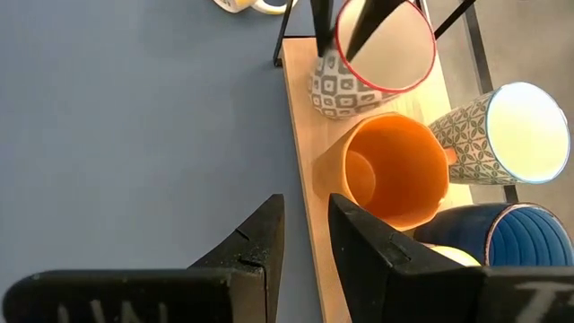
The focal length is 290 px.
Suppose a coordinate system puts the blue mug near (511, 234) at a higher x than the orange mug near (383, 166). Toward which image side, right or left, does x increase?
Right.
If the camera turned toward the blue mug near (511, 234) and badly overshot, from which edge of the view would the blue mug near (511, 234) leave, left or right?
Left.
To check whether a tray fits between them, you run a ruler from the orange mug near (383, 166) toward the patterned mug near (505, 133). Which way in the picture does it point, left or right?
Right.
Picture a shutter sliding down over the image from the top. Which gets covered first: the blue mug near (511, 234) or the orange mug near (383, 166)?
The orange mug.
